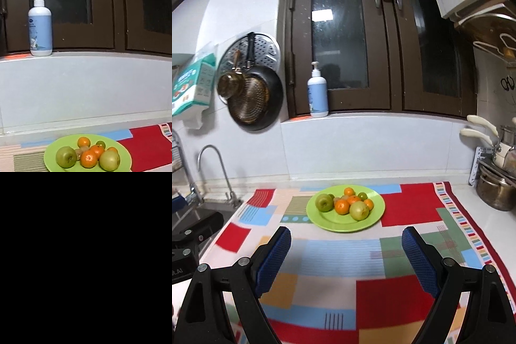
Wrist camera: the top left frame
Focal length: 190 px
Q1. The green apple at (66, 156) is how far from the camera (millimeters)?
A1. approximately 410 mm

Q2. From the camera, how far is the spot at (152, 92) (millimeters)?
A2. approximately 652 mm

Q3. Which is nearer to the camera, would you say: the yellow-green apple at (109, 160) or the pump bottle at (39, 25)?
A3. the yellow-green apple

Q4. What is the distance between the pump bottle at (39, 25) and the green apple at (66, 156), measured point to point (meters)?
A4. approximately 0.331 m

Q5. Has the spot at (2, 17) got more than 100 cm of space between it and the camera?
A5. nope

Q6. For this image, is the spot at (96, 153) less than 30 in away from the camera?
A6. yep

